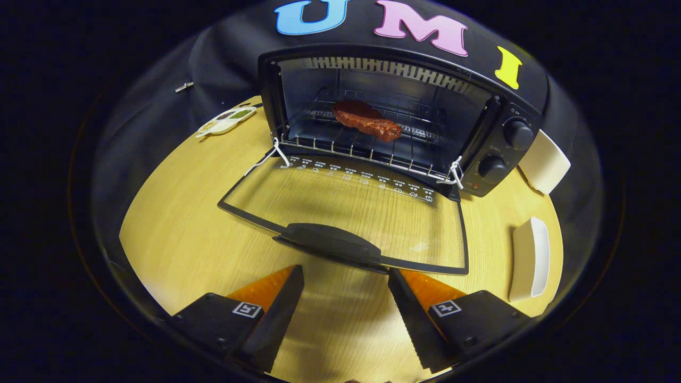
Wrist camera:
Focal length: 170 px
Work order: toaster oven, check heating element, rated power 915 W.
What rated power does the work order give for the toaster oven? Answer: The work order gives a rated power of 915 W.
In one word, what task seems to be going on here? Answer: Cooking
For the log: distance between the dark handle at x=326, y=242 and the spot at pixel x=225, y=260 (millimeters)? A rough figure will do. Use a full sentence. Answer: The 3D distance between the dark handle at x=326, y=242 and the spot at pixel x=225, y=260 comes to 125 mm.
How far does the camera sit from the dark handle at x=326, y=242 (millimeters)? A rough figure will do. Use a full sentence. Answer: The scene depth at the dark handle at x=326, y=242 is 142 mm.
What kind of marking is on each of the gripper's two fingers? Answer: Each finger has a small black-and-white square marker on it.
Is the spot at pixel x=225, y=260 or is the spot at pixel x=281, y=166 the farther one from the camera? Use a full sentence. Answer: As for the spot at pixel x=225, y=260 and the spot at pixel x=281, y=166, the farther away is the spot at pixel x=281, y=166.
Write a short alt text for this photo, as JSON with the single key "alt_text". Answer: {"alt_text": "Fisheye view from a gripper facing an open toaster oven with a reddish-brown piece of food inside, on a light wooden table."}
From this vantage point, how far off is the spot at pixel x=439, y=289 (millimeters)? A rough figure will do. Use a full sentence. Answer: In this image, the depth of the spot at pixel x=439, y=289 is roughly 89 mm.
